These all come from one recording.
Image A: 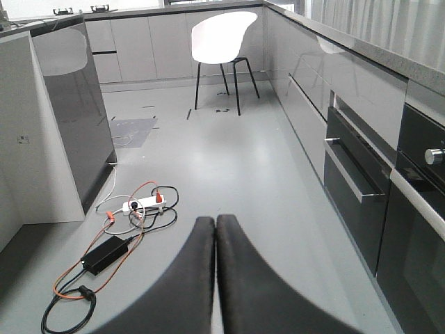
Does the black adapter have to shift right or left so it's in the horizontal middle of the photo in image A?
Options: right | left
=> right
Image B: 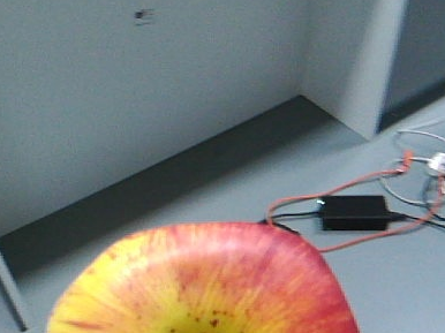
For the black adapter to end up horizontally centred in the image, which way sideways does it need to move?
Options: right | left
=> left
